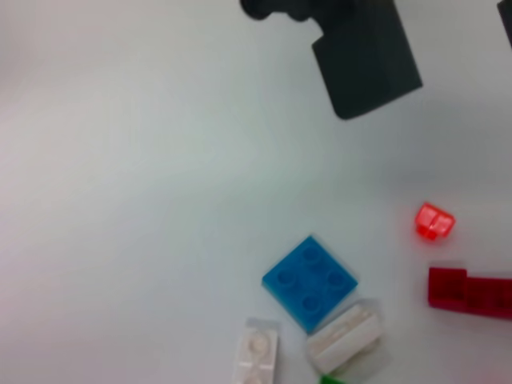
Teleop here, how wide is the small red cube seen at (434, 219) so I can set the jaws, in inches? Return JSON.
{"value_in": 0.7}
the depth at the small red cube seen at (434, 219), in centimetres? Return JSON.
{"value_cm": 22.7}
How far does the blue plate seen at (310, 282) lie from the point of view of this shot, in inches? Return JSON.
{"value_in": 8.5}
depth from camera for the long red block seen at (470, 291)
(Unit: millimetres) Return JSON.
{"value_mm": 215}
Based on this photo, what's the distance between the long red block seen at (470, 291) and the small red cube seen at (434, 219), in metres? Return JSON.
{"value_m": 0.035}
